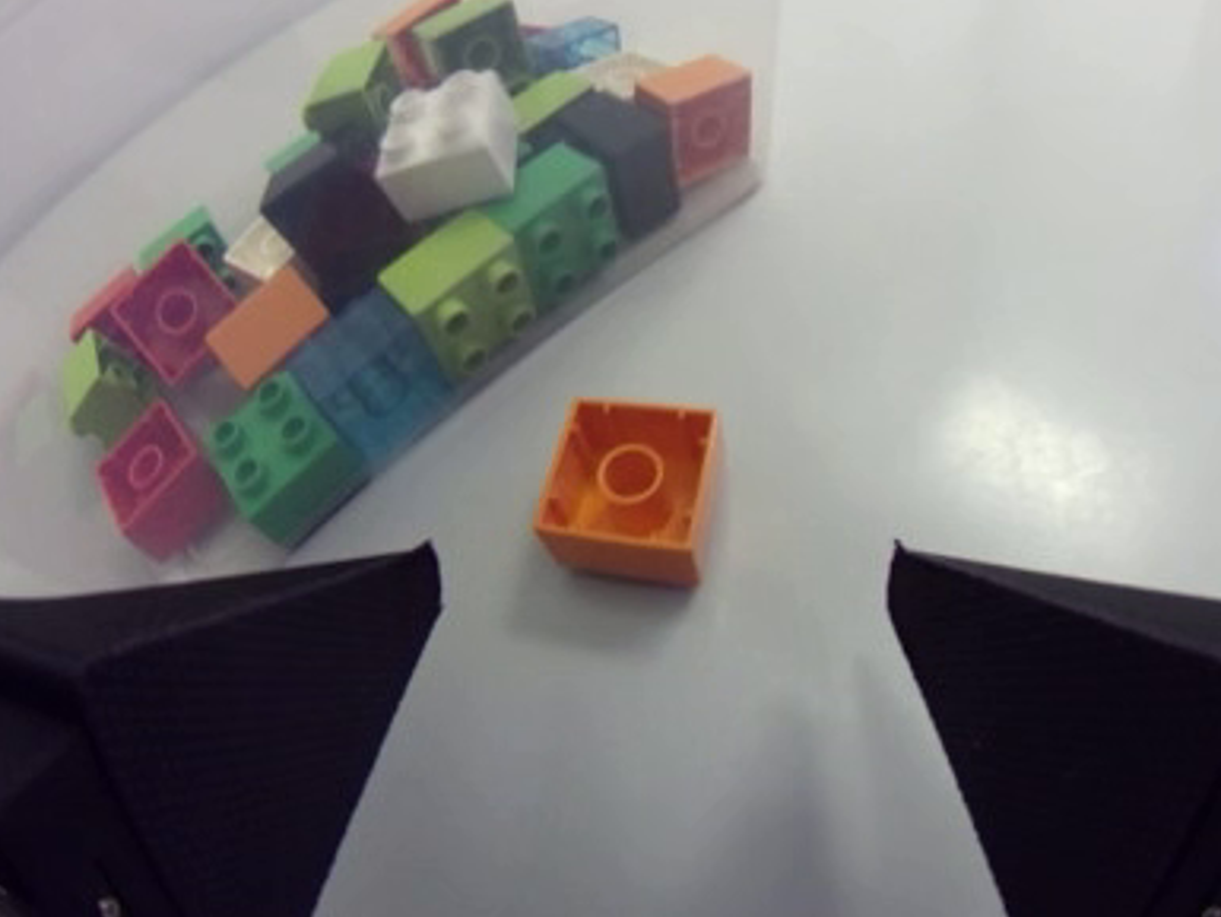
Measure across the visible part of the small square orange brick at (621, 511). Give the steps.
Physical size ≈ 3.5 cm
Opposite edges: (614, 575), (634, 405)
Apparent size = √((634 - 614)² + (575 - 405)²) = 171 px
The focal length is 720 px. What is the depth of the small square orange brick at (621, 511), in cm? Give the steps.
Distance from the camera = focal length · physical size / apparent size = 720 · 3.5 / 171 = 14.7 cm
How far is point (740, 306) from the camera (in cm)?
19.2
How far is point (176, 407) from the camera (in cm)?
12.0
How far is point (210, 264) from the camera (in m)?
0.11
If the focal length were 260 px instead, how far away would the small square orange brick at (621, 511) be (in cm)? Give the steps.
Distance from the camera = focal length · physical size / apparent size = 260 · 3.5 / 171 = 5.3 cm
